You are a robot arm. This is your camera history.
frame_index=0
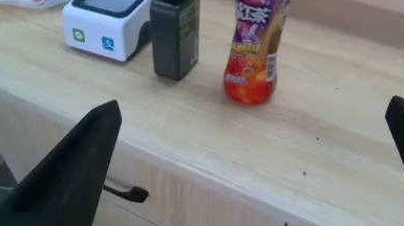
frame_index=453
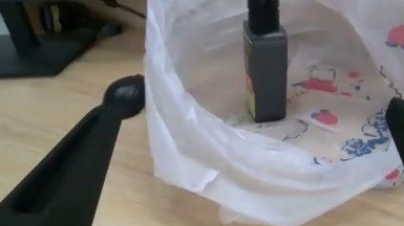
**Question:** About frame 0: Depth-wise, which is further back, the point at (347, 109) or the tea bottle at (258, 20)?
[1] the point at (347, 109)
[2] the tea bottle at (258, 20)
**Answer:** [1] the point at (347, 109)

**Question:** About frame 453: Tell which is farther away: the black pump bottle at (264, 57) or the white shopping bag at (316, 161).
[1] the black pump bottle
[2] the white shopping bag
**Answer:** [1] the black pump bottle

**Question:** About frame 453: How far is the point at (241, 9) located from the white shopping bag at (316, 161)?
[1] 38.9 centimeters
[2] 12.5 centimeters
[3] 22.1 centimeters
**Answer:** [3] 22.1 centimeters

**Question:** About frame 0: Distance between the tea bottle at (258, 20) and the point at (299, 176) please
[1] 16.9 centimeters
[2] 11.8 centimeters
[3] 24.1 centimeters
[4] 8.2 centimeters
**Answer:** [1] 16.9 centimeters

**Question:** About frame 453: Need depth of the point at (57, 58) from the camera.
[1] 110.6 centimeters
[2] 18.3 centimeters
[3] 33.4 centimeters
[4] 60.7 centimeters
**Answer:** [4] 60.7 centimeters

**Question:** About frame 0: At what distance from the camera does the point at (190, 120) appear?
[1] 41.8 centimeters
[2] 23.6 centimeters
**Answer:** [1] 41.8 centimeters

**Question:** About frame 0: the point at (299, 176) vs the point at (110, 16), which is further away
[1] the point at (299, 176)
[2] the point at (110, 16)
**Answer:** [2] the point at (110, 16)

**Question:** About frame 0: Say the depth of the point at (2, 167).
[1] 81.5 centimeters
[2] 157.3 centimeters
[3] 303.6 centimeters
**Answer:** [2] 157.3 centimeters

